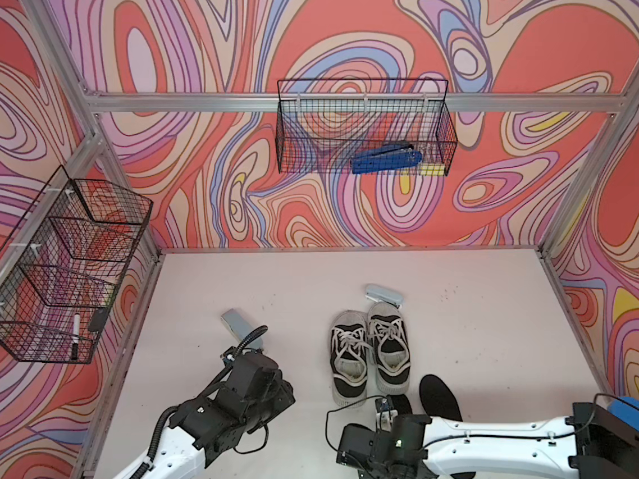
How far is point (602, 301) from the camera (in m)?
1.013
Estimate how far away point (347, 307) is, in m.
1.093
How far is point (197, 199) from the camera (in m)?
1.131
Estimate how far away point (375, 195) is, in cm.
113.2
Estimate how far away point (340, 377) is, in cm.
89.3
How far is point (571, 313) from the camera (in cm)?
113.6
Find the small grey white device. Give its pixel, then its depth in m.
(391, 297), 1.062 m
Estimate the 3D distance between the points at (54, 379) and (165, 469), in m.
0.500
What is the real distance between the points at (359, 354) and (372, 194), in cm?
46.0
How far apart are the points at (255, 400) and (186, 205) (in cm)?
72.3
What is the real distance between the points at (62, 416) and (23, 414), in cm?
11.0
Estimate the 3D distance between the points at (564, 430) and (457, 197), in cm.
79.9
